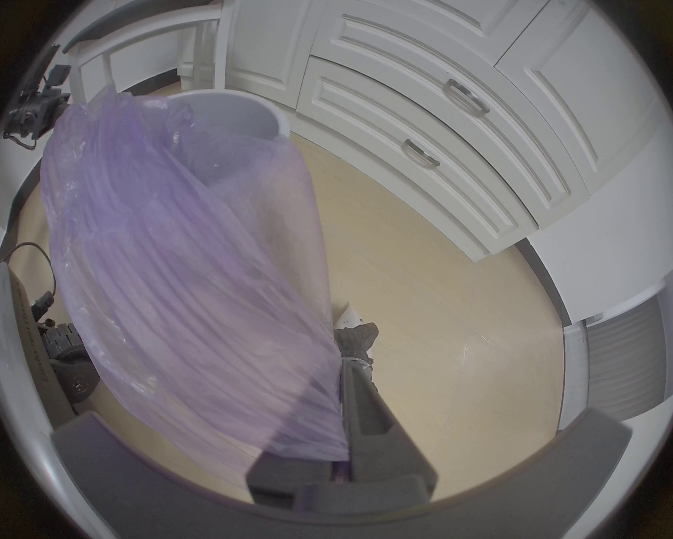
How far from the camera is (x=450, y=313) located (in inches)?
17.43

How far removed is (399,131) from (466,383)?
68.8 centimetres

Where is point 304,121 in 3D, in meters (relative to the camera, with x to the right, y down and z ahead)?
(-0.104, -0.477, 0.482)

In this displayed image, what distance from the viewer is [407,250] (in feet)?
1.56

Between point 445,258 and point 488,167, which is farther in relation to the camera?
point 445,258

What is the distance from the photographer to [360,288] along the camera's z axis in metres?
0.38

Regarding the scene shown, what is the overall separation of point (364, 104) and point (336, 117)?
0.10 metres

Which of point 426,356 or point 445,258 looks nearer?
point 426,356

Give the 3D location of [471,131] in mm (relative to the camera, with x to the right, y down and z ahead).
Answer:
(311, -316, 293)

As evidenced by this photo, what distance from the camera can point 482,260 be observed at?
60.9 centimetres

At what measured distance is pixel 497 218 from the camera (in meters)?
0.41

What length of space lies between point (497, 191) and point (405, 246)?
11.80 inches

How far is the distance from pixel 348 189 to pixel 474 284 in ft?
1.70

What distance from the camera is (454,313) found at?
448mm

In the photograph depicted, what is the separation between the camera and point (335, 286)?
366 mm

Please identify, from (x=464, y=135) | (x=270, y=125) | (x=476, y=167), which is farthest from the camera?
(x=476, y=167)

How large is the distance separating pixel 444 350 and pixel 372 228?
0.36 m

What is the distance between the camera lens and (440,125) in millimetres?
325

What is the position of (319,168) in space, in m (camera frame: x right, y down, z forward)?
(-0.051, -0.296, 0.492)

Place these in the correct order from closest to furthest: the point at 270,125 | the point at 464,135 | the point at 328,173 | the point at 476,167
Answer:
the point at 270,125
the point at 464,135
the point at 476,167
the point at 328,173

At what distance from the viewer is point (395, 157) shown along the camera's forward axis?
0.45 m

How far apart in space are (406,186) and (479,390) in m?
0.65

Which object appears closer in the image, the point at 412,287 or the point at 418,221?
the point at 412,287
